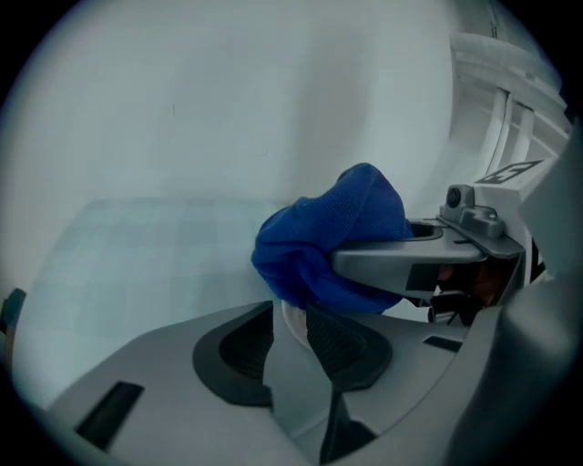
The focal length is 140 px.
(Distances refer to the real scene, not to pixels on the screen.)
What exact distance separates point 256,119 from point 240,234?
23.1 cm

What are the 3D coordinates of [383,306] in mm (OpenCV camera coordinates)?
(63, 50, 78)

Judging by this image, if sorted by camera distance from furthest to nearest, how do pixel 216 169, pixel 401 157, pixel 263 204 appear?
pixel 401 157 > pixel 263 204 > pixel 216 169

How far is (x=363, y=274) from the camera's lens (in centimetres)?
8.1

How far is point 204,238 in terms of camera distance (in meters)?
0.207

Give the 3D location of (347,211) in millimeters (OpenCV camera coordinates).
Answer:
(33, -13, 77)

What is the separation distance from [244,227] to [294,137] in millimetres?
231

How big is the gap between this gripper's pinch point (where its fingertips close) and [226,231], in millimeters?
186

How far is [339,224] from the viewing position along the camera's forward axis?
0.263 ft

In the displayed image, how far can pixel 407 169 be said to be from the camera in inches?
21.21

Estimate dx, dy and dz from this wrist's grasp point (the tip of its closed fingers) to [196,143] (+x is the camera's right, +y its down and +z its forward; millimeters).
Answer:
(-190, -227, 93)

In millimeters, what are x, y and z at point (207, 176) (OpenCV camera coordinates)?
(-179, -123, 253)

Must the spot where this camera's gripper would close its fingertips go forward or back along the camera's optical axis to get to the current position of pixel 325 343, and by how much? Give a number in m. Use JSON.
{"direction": "back", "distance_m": 0.038}

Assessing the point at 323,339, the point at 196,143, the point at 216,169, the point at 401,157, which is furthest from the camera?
the point at 401,157

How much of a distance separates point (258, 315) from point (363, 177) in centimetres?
10.1

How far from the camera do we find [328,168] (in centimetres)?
37.0

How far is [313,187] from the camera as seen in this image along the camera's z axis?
392 millimetres

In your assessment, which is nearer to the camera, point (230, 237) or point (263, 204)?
point (230, 237)

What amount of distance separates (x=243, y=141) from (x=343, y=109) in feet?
0.865

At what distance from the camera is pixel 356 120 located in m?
0.297

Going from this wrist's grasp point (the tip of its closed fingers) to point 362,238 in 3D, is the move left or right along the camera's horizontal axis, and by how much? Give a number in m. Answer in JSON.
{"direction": "right", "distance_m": 0.041}

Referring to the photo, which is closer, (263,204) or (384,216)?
(384,216)

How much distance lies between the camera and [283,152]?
0.959ft

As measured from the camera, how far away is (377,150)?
0.392m

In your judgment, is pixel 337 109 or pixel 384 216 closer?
pixel 384 216

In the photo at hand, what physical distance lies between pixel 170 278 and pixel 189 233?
0.284 ft

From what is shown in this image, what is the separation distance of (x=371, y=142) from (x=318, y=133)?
21.2 centimetres
